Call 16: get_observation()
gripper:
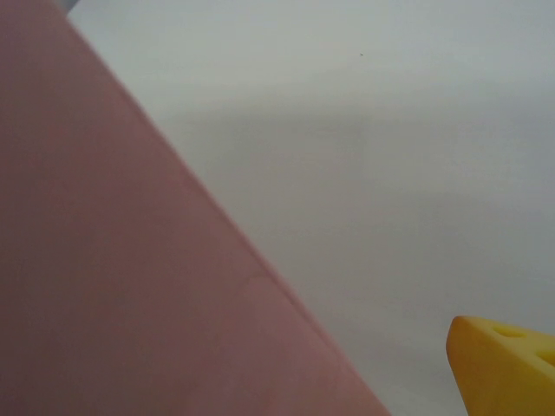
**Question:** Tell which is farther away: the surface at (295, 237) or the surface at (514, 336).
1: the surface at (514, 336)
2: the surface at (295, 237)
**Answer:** 2

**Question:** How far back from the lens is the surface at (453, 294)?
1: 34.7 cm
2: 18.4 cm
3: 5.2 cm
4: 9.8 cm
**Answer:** 2

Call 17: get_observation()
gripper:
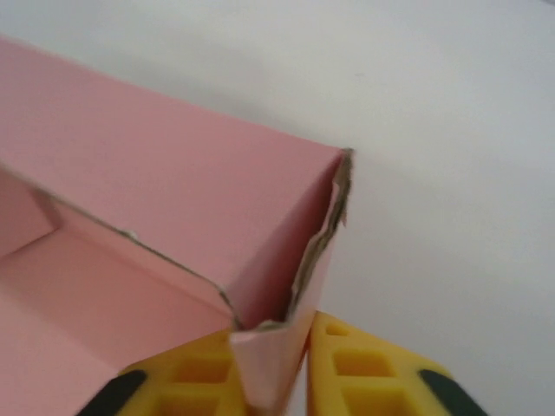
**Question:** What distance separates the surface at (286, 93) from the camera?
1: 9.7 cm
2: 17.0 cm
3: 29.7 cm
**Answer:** 3

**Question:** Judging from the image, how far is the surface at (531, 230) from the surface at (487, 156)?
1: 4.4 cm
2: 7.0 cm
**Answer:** 2

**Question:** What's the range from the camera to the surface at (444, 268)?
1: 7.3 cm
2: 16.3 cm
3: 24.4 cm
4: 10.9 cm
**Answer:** 3

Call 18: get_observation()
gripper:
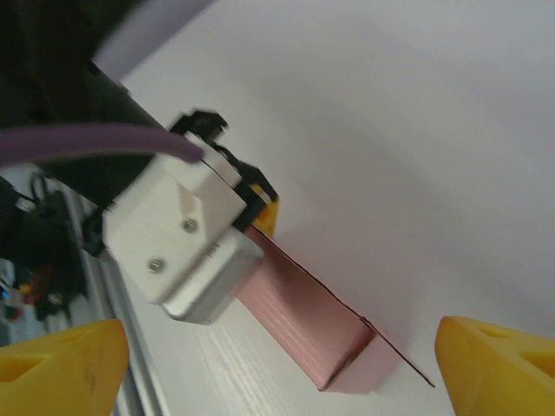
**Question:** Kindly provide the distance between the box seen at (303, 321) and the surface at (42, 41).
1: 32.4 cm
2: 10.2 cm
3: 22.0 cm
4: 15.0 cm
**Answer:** 4

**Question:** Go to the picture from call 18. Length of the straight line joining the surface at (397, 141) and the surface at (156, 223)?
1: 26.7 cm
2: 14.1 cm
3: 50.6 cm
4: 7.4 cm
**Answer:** 1

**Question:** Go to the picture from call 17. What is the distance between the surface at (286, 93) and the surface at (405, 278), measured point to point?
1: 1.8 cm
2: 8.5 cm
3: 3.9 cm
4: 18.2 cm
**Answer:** 4

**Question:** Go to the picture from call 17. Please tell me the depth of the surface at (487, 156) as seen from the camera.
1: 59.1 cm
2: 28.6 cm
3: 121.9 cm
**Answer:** 2

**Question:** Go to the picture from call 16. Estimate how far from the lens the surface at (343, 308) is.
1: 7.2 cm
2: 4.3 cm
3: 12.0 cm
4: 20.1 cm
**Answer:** 4

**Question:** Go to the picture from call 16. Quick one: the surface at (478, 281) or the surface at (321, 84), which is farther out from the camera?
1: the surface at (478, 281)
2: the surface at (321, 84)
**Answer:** 2

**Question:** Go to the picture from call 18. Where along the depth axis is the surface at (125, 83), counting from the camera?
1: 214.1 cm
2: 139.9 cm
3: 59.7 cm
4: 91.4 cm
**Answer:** 3

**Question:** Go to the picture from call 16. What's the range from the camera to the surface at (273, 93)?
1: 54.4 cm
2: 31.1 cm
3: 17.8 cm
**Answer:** 2

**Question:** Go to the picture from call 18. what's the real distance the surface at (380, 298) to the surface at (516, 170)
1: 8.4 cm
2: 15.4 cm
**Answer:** 2

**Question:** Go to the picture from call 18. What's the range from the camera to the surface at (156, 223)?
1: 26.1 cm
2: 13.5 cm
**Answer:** 2

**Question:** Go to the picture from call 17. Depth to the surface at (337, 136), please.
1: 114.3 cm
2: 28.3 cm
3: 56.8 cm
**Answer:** 2

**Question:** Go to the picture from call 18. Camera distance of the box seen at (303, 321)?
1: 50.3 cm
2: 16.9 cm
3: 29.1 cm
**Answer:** 2

